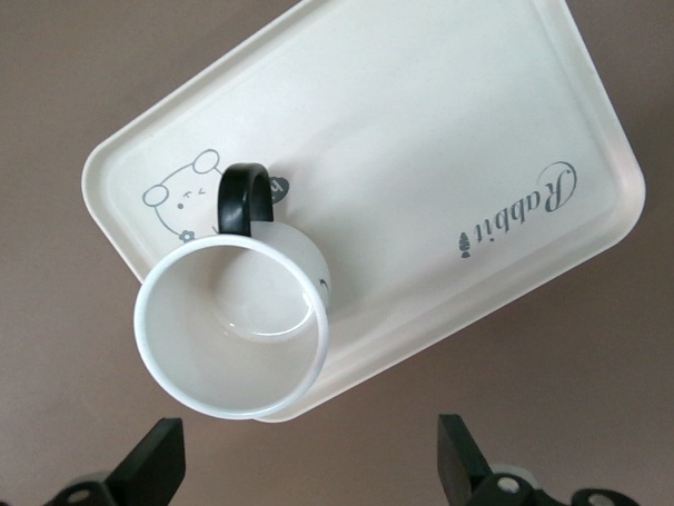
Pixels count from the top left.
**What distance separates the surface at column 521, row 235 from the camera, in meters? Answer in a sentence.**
Relative to the camera, the surface at column 521, row 235 sits at a depth of 0.278 m.

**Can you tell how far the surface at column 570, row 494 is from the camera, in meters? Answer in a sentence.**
The z-distance from the camera to the surface at column 570, row 494 is 0.320 m.

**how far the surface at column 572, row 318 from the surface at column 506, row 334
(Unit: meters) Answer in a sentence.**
The straight-line distance between the surface at column 572, row 318 and the surface at column 506, row 334 is 0.045 m.

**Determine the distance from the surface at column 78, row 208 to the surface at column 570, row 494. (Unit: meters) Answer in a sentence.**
The real-world distance between the surface at column 78, row 208 and the surface at column 570, row 494 is approximately 0.412 m.

